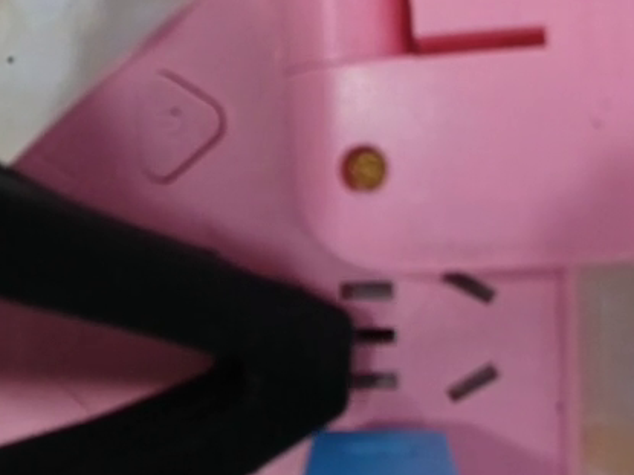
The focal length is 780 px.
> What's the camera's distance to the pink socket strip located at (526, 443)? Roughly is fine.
Around 10 centimetres.
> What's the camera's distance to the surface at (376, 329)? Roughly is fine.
Around 11 centimetres.
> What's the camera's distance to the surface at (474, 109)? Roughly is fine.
Around 9 centimetres.
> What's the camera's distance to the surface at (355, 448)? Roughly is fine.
Around 10 centimetres.
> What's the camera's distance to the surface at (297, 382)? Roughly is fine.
Around 10 centimetres.
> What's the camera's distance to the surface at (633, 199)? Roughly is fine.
Around 8 centimetres.
